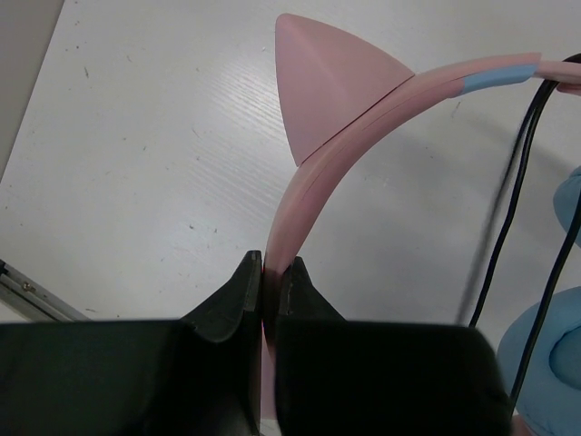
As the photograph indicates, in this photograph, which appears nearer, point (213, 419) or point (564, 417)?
point (213, 419)

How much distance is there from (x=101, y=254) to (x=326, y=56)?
0.357 m

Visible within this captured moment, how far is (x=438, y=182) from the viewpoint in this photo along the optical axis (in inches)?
12.20

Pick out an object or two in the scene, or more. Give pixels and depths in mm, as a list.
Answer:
- pink headband (309, 191): 114 mm
- pink cat ear (331, 86): 111 mm

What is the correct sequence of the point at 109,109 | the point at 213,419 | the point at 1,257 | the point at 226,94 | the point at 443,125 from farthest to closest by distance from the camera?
the point at 1,257 → the point at 109,109 → the point at 226,94 → the point at 443,125 → the point at 213,419

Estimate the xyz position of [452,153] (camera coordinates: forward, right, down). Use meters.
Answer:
(0.304, 0.139, -0.058)

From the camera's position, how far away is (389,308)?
338mm

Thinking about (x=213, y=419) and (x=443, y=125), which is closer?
(x=213, y=419)

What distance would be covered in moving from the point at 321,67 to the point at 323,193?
0.130 feet

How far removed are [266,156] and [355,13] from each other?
5.62 inches

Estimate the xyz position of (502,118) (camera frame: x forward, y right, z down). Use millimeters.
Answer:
(292, 175, -85)

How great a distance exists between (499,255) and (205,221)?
0.898 ft

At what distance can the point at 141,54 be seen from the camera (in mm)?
336

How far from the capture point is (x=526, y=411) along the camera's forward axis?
0.140m

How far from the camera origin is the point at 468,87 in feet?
0.347

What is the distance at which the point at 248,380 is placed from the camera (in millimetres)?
72

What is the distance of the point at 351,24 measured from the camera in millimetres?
300

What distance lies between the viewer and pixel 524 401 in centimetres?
14.2
